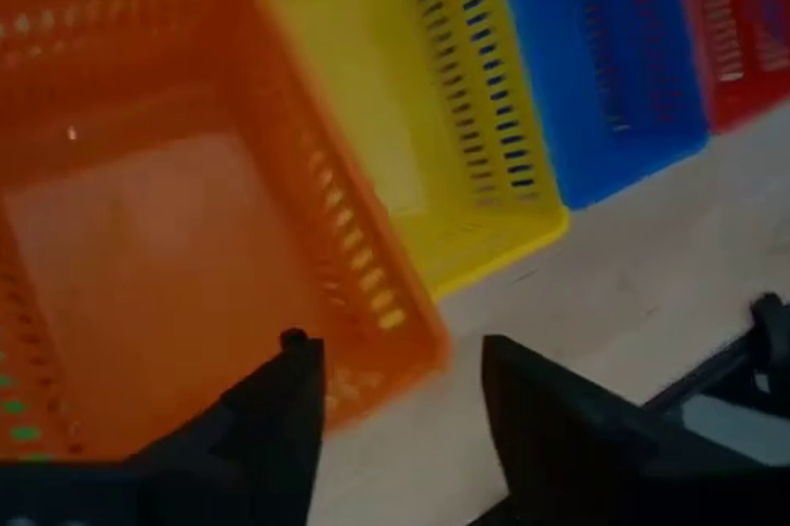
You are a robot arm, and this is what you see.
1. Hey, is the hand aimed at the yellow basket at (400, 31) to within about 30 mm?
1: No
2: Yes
1
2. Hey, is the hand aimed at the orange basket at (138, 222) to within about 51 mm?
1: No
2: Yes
1
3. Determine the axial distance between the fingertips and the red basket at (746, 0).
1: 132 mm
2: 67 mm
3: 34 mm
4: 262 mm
4
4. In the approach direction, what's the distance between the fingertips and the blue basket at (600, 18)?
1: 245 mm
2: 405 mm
1
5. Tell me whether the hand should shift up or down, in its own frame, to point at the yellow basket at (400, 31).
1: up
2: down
1
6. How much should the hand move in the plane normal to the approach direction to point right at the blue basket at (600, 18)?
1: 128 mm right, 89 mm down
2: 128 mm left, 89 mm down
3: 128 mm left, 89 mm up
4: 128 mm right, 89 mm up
4
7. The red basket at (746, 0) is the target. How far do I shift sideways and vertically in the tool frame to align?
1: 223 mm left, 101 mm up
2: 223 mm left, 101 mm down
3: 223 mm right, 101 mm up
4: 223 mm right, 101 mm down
3
